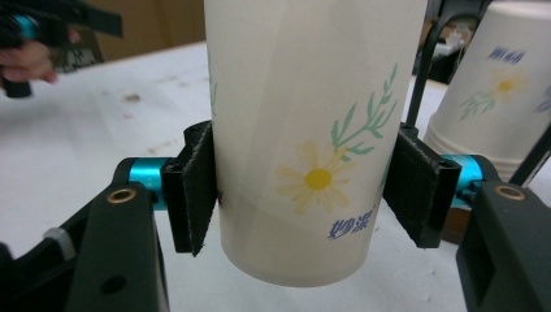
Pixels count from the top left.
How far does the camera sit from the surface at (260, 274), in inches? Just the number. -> 3.1
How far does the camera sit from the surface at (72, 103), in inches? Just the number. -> 15.1
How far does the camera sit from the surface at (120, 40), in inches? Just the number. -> 64.4
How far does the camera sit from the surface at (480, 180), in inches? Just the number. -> 2.9
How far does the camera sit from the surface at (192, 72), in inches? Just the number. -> 18.4
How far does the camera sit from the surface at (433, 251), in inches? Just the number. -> 7.4
